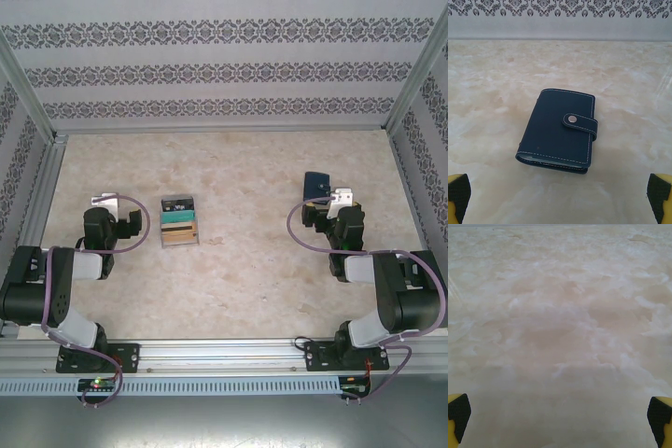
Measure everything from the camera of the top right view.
Width-wise, the card holder at (558, 130) comes in at 3.1 inches.
